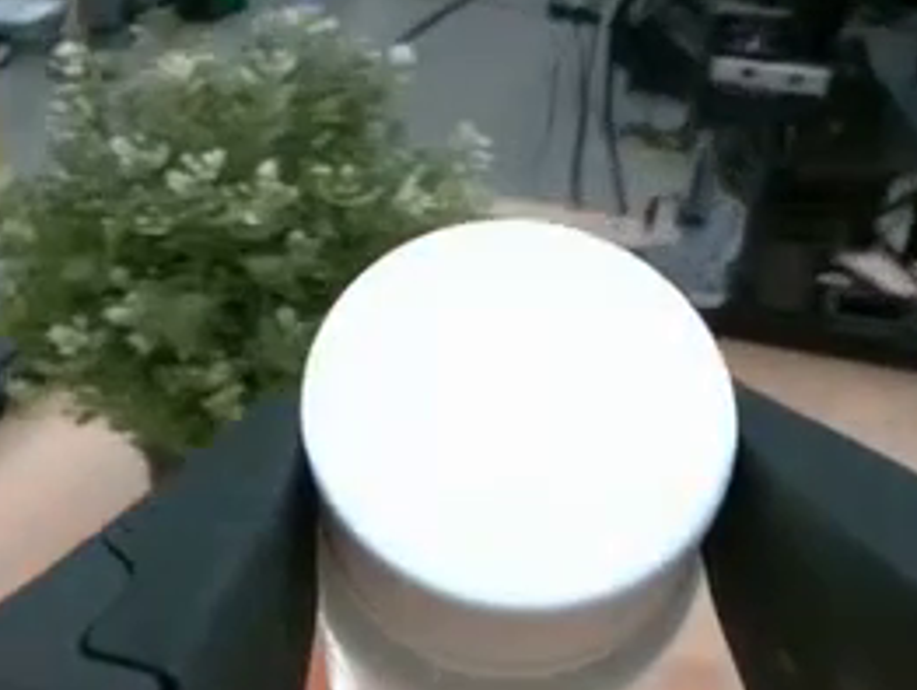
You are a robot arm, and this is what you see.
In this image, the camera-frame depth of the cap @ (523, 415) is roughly 8.8 cm.
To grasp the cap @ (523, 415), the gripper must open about 3.3 cm.
